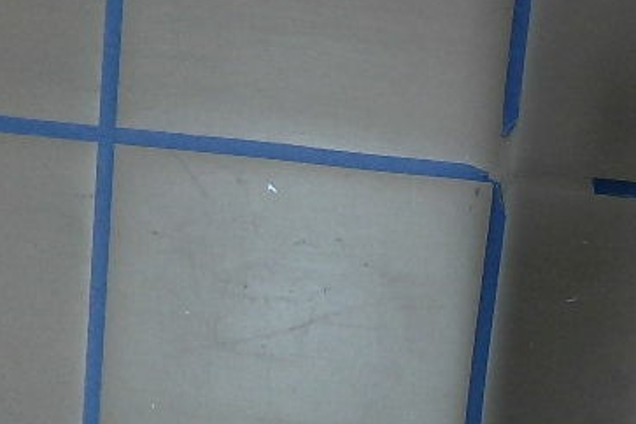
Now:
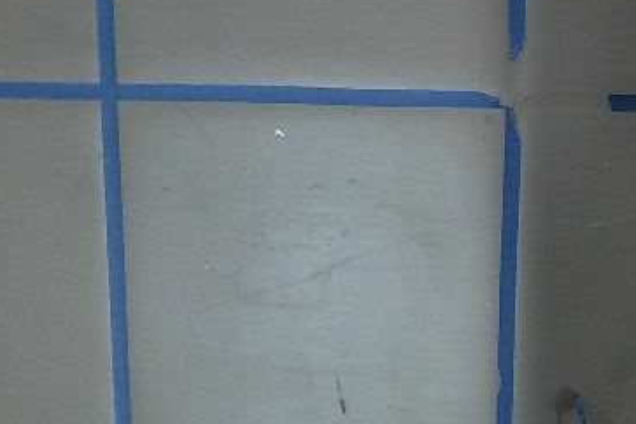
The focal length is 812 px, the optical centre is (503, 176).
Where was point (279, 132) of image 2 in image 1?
[271, 187]
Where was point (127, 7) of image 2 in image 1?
[132, 55]
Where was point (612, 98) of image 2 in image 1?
[596, 182]
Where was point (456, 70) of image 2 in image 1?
[449, 143]
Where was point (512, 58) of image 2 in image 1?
[504, 136]
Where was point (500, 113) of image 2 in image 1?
[488, 186]
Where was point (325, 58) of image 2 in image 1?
[323, 120]
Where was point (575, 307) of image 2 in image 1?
[544, 378]
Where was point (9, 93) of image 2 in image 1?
[7, 128]
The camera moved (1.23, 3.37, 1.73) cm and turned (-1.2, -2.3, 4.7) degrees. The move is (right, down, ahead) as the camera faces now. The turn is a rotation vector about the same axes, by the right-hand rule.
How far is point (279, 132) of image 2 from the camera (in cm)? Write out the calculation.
Same point in image 1: (271, 187)
Lens distortion: small
With the camera's turn undone = (271, 187) rotated by (1.2, 2.3, -4.7) degrees = (307, 187)
Disparity in y = 187 - 132 = 55 px
Pixels from centre = 187 - 176 = 11 px
Depth = (focal length * move down - pixels from centre * move ahead) / disparity = (812 * 3.37 - 11 * 1.73) / 55 = (2736.44 - 19.03) / 55 = 2717.41 / 55 = 49.4 cm
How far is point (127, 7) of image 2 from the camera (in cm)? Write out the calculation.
Same point in image 1: (132, 55)
Lens distortion: small
With the camera's turn undone = (132, 55) rotated by (1.2, 2.3, -4.7) degrees = (161, 69)
Disparity in y = 69 - 7 = 62 px
Pixels from centre = 69 - 176 = -107 px
Depth = (focal length * move down - pixels from centre * move ahead) / disparity = (812 * 3.37 - (-107) * 1.73) / 62 = (2736.44 - (-185.11)) / 62 = 2921.55 / 62 = 47.1 cm
